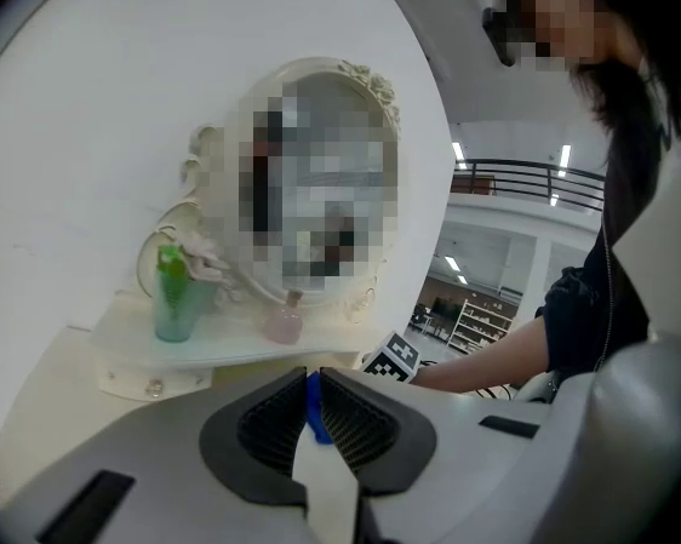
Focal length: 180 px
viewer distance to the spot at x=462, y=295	564 centimeters.
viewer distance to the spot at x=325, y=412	9 centimeters.
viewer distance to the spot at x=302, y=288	44 centimeters.
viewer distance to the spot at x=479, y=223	243 centimeters.
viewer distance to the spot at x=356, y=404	7 centimeters.
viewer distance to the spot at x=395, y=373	23 centimeters.
